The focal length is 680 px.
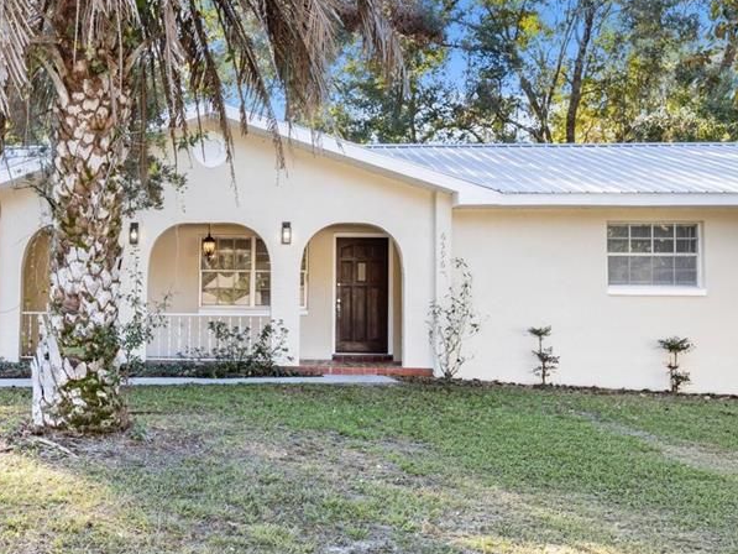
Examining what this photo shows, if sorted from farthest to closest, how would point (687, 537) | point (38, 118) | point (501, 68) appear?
point (501, 68) → point (38, 118) → point (687, 537)

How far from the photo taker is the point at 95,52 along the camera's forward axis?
5.64 m

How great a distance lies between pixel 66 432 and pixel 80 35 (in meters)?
3.40

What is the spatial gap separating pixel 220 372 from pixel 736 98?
738cm

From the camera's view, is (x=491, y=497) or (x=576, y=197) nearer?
(x=491, y=497)

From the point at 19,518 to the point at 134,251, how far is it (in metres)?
6.84

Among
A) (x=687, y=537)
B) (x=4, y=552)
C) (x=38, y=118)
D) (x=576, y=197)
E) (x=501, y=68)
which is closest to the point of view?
(x=4, y=552)

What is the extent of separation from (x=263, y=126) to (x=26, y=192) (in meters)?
3.91

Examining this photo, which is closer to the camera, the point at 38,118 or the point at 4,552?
the point at 4,552

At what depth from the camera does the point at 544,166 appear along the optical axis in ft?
41.0

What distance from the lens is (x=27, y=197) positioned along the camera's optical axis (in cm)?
1029

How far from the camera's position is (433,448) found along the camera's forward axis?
6480 mm

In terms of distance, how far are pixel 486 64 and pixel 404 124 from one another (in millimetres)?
3381

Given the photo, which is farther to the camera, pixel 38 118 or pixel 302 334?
pixel 302 334

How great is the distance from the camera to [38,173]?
30.3ft

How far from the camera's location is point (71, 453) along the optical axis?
17.4ft

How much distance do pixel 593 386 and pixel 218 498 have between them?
7824 mm

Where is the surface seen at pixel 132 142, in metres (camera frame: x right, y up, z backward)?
(-2.89, 1.64, -8.07)

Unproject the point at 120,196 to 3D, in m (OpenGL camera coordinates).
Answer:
(-2.29, 0.74, -6.06)

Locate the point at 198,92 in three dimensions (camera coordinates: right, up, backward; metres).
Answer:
(-1.83, 1.96, -7.10)

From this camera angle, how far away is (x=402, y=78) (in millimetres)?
6673

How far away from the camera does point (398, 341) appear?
496 inches

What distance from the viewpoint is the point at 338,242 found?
12.7 m
